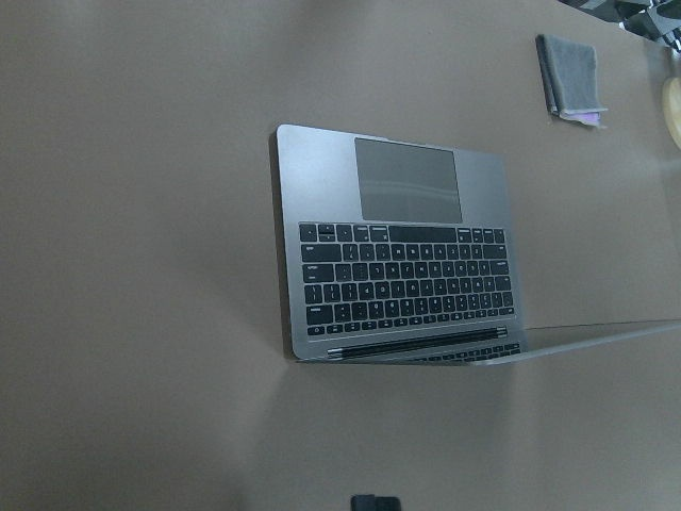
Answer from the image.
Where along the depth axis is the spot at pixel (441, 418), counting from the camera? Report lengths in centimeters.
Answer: 50.5 cm
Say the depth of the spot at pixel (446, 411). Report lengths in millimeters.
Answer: 511 mm
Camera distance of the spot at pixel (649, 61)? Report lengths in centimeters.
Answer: 90.1 cm
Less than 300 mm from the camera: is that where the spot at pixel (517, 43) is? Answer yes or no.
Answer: No
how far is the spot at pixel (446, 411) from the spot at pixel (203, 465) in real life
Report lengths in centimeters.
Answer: 25.2 cm
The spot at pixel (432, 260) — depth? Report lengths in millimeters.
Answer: 520 mm
